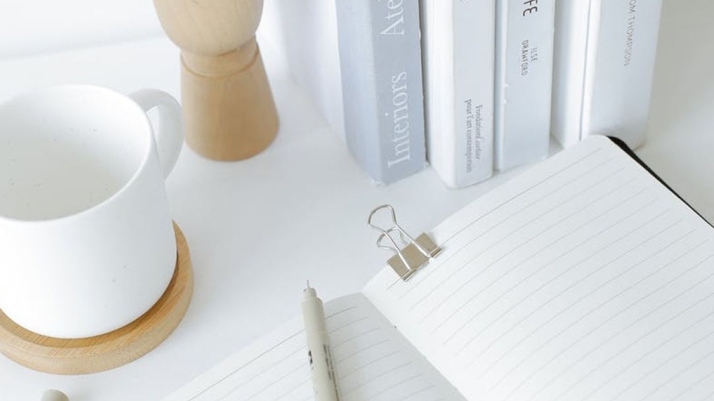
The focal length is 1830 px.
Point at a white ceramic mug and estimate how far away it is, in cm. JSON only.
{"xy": [73, 205], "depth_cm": 84.5}
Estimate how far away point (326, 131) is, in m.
0.916
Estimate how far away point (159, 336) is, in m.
0.821
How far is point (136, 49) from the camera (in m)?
0.971
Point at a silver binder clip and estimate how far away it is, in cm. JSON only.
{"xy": [406, 246], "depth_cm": 79.8}
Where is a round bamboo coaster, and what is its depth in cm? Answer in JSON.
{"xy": [94, 345], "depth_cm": 80.7}
